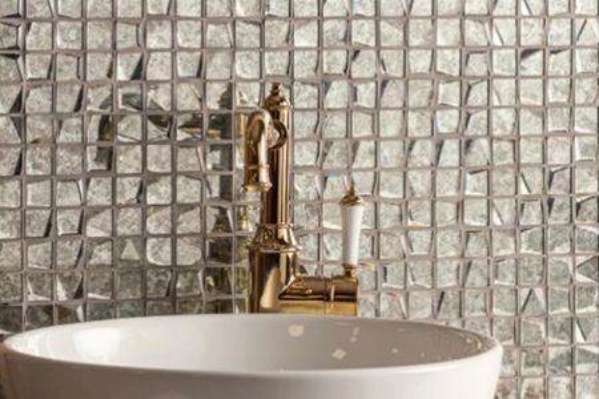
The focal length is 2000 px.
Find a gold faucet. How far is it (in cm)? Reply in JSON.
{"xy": [278, 225], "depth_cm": 169.0}
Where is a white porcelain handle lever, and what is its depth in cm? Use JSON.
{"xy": [350, 226], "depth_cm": 170.8}
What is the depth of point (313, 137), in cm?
175.9
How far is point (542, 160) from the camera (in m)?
1.808
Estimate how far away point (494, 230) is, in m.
1.796
